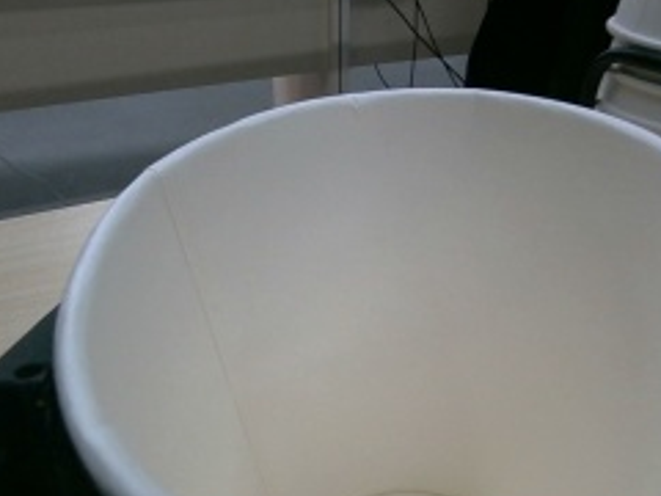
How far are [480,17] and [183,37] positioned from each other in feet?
3.064

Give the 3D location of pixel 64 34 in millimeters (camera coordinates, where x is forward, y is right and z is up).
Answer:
(1425, -627, 505)

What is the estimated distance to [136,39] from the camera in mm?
1492

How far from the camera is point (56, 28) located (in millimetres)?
1412

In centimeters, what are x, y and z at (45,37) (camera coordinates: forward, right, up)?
(141.0, -66.5, 49.3)

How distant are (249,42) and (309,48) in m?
0.180

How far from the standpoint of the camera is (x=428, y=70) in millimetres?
2174

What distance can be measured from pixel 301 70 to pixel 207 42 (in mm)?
283

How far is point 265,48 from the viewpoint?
1635 millimetres

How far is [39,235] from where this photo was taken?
1.179 feet

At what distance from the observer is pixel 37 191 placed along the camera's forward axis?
1.727m

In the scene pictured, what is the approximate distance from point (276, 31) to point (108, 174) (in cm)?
66.3

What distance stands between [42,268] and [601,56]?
0.965 feet

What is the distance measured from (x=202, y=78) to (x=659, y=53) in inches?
59.70

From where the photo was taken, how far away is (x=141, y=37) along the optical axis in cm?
149.3

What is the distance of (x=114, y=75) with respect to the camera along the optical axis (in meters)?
1.516

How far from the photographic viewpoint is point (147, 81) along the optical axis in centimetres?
155.6

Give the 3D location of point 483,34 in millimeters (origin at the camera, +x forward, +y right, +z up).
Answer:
(1522, 394, 549)
